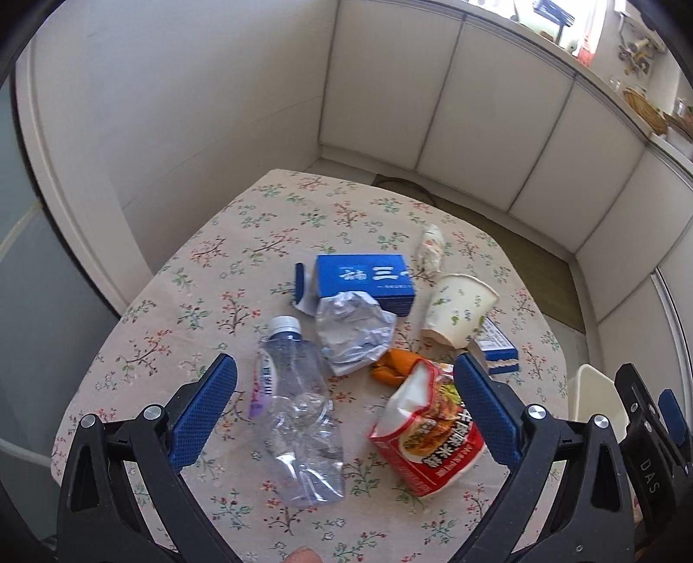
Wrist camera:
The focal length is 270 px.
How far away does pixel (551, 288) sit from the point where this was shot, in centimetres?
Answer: The range from the camera to pixel (551, 288) is 80.1cm.
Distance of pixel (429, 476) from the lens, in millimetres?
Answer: Relative to the camera, pixel (429, 476) sits at a depth of 177mm.
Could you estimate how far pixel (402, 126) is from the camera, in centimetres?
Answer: In this image, the depth of pixel (402, 126) is roughly 80.9cm.
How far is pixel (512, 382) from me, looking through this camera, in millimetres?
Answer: Pixel (512, 382) has a depth from the camera of 281mm.
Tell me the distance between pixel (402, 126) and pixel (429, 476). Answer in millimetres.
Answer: The 3D distance between pixel (402, 126) and pixel (429, 476) comes to 963mm.
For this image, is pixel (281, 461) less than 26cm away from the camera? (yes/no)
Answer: Yes.
